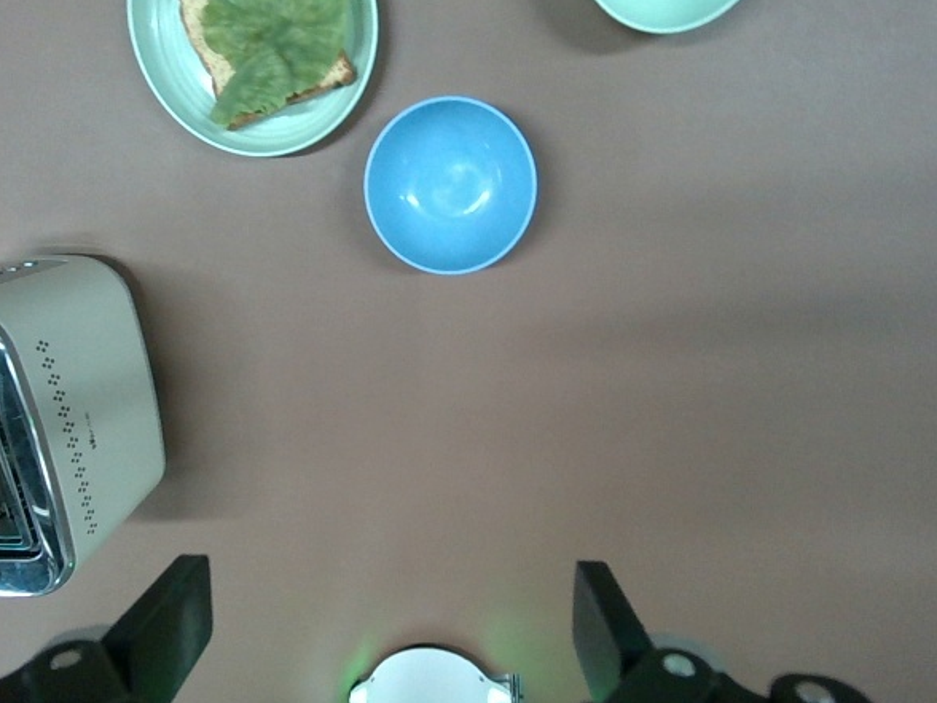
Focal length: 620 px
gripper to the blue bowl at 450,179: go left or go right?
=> right
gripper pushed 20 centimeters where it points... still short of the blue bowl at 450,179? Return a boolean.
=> true
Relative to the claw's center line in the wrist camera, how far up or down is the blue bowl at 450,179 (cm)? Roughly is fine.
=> 18 up
